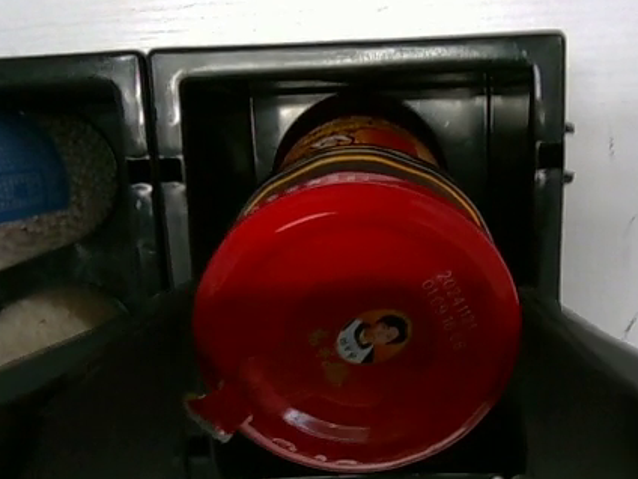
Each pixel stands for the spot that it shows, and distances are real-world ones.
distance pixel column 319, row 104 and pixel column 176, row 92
3.3 inches
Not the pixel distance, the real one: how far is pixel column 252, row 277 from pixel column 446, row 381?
1.8 inches
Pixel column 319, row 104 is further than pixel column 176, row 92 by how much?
2.8 inches
